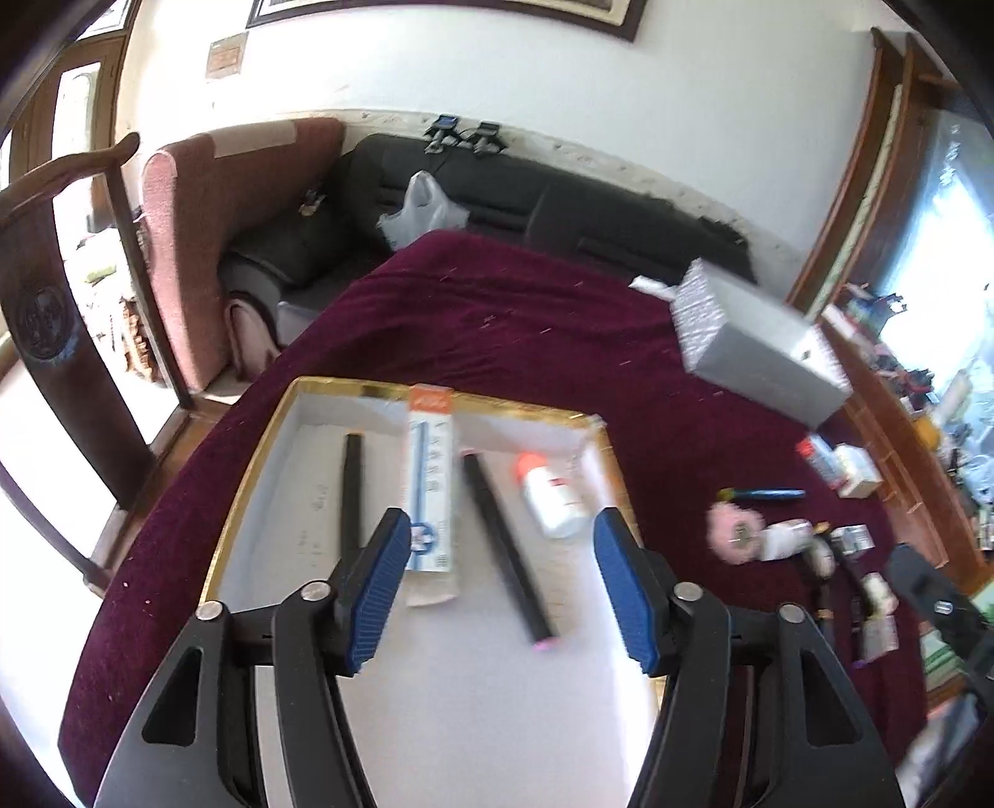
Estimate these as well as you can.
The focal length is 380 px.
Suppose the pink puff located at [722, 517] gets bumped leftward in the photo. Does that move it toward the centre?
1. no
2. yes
2. yes

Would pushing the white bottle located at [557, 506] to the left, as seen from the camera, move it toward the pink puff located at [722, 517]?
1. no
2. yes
1. no

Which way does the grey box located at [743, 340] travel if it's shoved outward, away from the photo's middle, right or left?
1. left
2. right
2. right

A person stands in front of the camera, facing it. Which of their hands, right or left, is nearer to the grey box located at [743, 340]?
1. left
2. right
1. left

